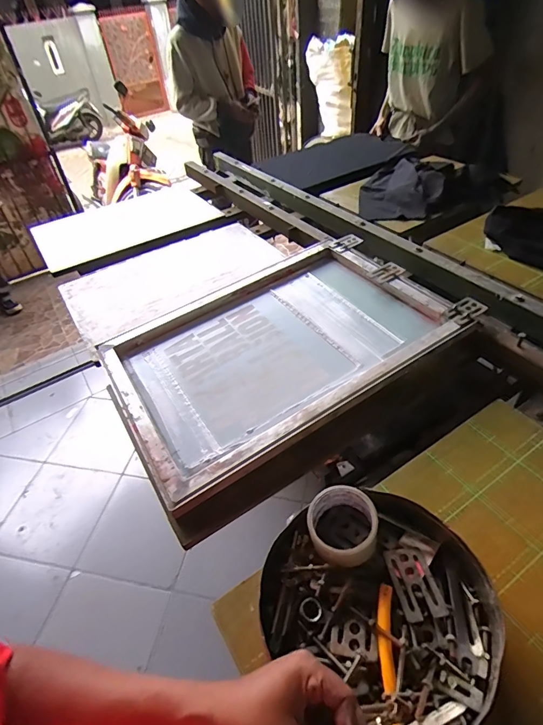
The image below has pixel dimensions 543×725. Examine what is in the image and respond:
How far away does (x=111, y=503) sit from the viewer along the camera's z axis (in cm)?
163.0

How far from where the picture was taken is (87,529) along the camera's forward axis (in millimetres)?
1562

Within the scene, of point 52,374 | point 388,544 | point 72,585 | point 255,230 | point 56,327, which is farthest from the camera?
point 56,327

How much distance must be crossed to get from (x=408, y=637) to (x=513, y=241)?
1.02 m

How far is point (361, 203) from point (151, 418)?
103.7 cm

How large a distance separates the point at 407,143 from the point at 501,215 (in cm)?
85.3

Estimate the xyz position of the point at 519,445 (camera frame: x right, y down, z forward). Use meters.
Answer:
(0.408, 0.136, 0.659)

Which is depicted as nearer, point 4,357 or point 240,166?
point 240,166

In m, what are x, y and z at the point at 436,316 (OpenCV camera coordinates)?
(0.346, -0.097, 0.839)

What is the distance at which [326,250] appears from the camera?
104.3 centimetres

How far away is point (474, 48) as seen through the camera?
1.51m

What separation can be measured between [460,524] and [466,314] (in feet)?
1.35

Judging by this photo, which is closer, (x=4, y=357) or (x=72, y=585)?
(x=72, y=585)

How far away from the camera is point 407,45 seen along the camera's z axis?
1.61 m

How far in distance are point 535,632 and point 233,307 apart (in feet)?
2.58

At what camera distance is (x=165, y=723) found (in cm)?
31.0

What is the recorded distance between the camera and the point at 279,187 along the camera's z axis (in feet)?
4.66

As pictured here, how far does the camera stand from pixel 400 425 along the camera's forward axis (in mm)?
1130

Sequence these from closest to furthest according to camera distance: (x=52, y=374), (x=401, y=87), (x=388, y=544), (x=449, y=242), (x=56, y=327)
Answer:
(x=388, y=544) → (x=449, y=242) → (x=401, y=87) → (x=52, y=374) → (x=56, y=327)

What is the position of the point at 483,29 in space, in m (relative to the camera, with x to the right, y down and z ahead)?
(0.771, -1.211, 1.458)

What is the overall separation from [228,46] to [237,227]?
124.3 cm

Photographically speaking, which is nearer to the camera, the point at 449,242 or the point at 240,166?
the point at 449,242

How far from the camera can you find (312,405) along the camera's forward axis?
0.70m
